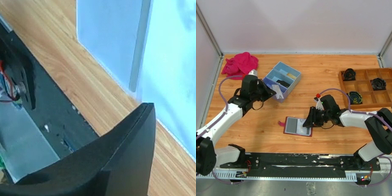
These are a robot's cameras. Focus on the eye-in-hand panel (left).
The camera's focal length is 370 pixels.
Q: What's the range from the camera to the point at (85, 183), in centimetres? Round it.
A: about 7 centimetres
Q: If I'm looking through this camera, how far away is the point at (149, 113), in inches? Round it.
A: about 5 inches
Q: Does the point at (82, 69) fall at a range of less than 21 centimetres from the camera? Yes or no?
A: no
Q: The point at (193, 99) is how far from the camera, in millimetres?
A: about 159 millimetres
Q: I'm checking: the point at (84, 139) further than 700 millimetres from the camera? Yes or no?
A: no
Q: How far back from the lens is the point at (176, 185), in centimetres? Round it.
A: about 23 centimetres
